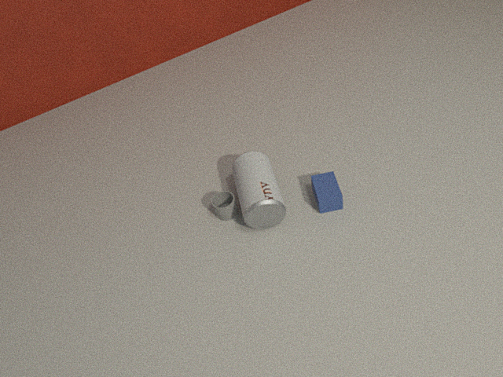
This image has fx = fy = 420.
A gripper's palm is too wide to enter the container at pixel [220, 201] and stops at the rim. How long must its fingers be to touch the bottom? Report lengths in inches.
1.1

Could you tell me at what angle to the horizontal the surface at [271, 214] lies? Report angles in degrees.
90

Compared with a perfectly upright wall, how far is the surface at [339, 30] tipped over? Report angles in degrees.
90

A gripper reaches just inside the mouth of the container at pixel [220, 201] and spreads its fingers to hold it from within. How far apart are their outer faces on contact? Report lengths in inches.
1.4

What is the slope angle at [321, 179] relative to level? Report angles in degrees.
0

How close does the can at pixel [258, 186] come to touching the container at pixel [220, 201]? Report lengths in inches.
0.3

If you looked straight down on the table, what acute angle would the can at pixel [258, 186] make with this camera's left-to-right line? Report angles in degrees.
79

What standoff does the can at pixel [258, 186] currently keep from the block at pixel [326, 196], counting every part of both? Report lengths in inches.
2.0

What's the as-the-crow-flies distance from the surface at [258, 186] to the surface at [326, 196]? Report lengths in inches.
4.2

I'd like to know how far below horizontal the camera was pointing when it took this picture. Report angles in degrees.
46

